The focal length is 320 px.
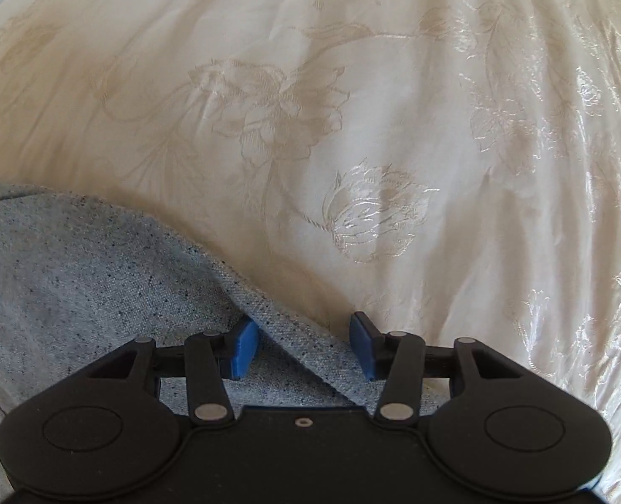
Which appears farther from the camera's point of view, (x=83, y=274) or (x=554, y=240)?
(x=554, y=240)

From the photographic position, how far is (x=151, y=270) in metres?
0.124

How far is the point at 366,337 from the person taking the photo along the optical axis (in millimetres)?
114

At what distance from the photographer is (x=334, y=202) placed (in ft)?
0.504

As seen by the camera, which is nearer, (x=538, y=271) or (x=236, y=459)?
(x=236, y=459)

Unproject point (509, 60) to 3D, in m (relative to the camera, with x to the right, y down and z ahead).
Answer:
(0.152, -0.144, 0.171)

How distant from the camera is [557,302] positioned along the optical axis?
0.538 ft

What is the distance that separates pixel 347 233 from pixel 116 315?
4.67 inches

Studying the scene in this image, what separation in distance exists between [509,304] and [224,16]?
0.250 m

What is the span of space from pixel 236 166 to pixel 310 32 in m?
0.098

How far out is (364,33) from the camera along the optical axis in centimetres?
16.1

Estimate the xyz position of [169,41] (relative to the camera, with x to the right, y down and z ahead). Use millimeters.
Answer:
(-88, -132, 151)

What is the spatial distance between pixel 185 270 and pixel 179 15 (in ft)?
0.556

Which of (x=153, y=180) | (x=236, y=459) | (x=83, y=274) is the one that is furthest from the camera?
(x=153, y=180)

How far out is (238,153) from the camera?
151 mm

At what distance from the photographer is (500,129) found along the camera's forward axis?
0.166 metres

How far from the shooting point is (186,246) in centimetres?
12.6

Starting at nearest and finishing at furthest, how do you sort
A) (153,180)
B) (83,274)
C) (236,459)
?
(236,459) → (83,274) → (153,180)

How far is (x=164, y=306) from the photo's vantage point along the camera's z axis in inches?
4.92

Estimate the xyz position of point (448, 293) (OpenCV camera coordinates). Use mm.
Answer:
(73, 22, 154)

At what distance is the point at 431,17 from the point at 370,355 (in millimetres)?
223

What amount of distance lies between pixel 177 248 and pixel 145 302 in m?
0.029

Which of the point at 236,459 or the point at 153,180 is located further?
the point at 153,180
